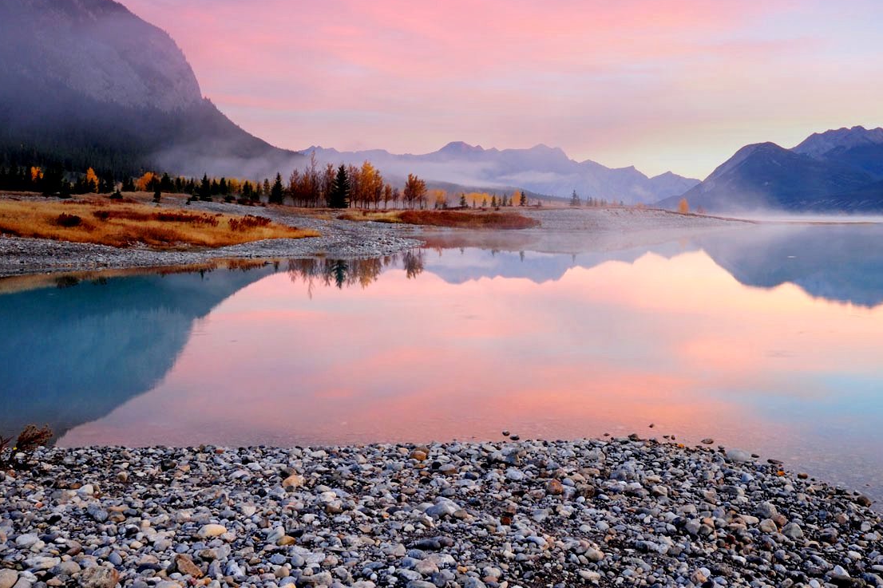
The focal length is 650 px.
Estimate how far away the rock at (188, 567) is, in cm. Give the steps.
Endpoints: (176, 555), (197, 578)
True span ≈ 36.8 cm
Apparent span = sqrt((197 - 176)^2 + (578 - 555)^2) = 31 px
Distance = focal length * true span / apparent span = 650 * 36.8 / 31 = 771.6 cm
